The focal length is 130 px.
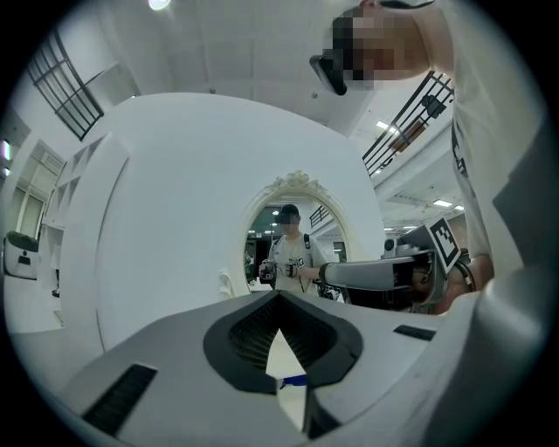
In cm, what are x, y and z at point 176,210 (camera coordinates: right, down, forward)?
(-46.8, -5.4, 51.2)

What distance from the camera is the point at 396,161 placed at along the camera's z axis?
1.990 metres

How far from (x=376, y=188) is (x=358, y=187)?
2.712 metres

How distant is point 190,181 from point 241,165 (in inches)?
10.44

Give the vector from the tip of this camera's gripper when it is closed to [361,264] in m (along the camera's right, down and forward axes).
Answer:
(0.075, -0.010, 0.009)

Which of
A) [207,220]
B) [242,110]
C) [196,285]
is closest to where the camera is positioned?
[196,285]

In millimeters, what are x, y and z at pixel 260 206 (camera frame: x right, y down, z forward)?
(-78, -67, 537)

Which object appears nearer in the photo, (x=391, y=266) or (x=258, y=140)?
(x=391, y=266)

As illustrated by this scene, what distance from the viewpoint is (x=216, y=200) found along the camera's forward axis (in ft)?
1.791

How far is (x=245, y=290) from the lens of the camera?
0.429m

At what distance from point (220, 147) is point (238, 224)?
1.586 ft

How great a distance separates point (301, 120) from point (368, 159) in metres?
3.319

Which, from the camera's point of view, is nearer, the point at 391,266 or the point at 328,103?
the point at 391,266

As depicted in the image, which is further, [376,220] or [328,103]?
[328,103]

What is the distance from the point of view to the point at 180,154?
0.606m

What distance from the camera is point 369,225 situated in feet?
2.029

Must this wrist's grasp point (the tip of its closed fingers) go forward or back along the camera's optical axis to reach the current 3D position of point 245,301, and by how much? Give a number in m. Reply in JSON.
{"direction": "back", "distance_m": 0.027}

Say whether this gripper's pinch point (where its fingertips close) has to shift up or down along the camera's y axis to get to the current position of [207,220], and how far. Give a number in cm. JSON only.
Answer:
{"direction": "up", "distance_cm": 6.3}

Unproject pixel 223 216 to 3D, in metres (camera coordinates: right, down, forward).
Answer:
(-0.236, -0.024, 0.526)

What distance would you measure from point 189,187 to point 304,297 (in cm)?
68.1

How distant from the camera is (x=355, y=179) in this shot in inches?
27.89

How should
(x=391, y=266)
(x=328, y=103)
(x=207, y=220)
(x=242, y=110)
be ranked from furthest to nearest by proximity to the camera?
(x=328, y=103) > (x=242, y=110) > (x=207, y=220) > (x=391, y=266)

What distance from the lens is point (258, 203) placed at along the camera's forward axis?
0.531 metres

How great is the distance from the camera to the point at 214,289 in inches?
17.30

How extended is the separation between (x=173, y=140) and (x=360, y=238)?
1238 mm

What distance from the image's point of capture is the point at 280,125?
2.527 feet

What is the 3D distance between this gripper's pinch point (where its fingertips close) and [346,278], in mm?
62
